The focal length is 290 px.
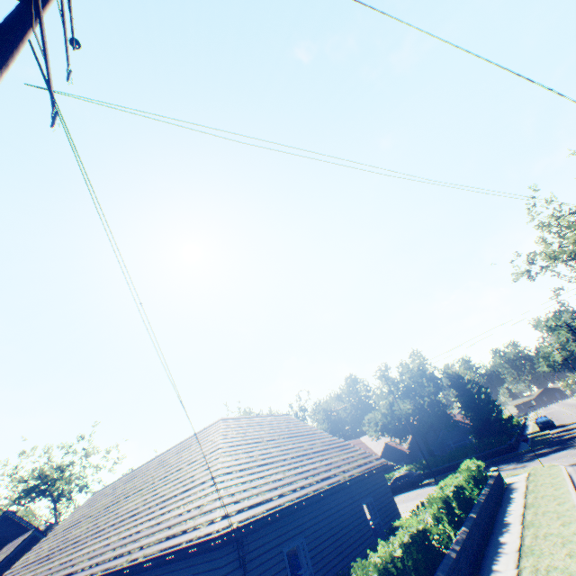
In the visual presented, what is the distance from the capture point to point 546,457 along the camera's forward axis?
21969 millimetres

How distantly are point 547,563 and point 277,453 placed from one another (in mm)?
8868

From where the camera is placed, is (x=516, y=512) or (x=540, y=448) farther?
(x=540, y=448)

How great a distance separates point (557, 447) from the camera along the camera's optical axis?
79.5ft

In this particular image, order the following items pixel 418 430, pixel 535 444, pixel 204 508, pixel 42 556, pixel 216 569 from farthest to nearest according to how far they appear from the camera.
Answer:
pixel 418 430, pixel 535 444, pixel 42 556, pixel 204 508, pixel 216 569

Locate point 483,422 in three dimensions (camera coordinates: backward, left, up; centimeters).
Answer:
(-3456, -2349, -1615)

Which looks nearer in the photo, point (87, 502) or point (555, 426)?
point (87, 502)

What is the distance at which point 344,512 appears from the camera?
10.7m

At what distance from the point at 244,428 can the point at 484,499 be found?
12033mm

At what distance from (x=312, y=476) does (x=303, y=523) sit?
1986mm

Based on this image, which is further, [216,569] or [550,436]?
[550,436]

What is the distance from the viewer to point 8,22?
2.89m

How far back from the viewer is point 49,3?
385 cm

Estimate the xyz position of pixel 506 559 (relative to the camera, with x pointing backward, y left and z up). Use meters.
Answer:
(-9.08, -6.88, -8.55)

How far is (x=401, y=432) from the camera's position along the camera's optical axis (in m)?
37.0

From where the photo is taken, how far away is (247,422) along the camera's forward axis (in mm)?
15531

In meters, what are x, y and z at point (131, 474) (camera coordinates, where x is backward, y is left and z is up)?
(-18.14, 9.84, -11.76)

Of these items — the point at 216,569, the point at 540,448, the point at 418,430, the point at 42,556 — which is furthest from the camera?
the point at 418,430

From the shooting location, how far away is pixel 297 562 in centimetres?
1551

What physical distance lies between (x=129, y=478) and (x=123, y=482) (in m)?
0.40

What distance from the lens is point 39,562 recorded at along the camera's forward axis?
15172 millimetres

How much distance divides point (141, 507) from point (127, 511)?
1484 mm

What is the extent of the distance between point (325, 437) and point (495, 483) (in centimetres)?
1057
